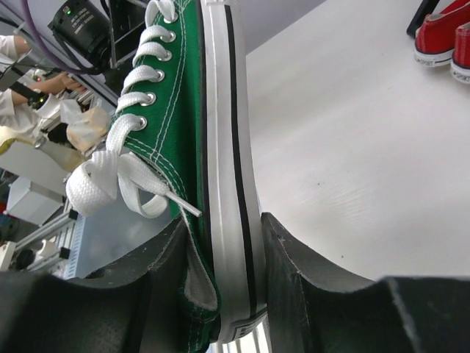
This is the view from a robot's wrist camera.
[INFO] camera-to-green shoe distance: 166 millimeters
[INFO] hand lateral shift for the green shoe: left: 27 millimeters
